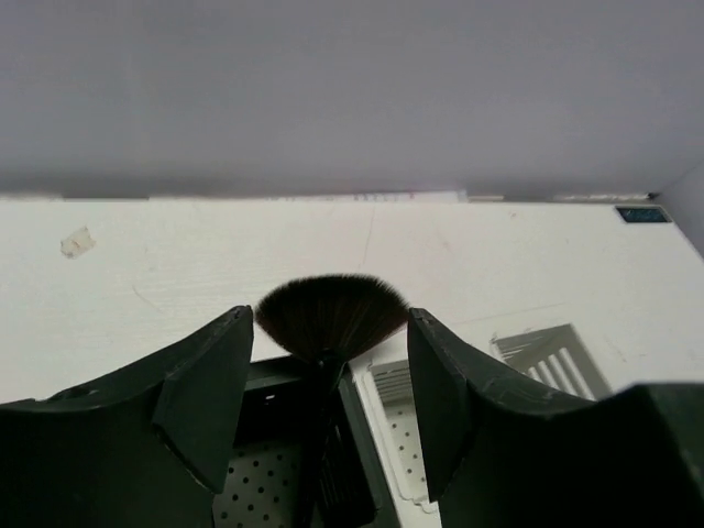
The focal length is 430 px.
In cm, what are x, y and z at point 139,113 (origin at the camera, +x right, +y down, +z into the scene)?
(-17.7, -13.3, 37.0)

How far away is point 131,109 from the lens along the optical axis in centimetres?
36.4

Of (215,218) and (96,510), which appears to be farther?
(215,218)

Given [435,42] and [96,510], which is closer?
[96,510]

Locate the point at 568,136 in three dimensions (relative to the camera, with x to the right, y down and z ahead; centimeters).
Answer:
(28.5, -16.7, 54.4)

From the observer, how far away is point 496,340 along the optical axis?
0.287 meters

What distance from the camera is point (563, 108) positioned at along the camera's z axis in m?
0.494

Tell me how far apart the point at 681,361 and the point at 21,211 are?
72.6cm

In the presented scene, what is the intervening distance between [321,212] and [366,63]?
164mm

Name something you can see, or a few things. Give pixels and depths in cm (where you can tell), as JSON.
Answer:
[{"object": "dark fan brush", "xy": [329, 318]}, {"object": "black compartment box", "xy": [275, 441], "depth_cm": 31.3}]

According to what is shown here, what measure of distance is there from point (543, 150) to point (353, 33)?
0.323 meters

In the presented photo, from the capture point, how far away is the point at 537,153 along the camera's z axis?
1.829 ft

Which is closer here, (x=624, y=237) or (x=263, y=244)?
(x=263, y=244)

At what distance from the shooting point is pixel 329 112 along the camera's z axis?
0.419 meters

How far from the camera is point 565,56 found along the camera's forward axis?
431 millimetres

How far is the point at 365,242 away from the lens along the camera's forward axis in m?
0.477

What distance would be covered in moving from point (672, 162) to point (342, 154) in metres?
0.547

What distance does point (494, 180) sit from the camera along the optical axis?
58.5cm
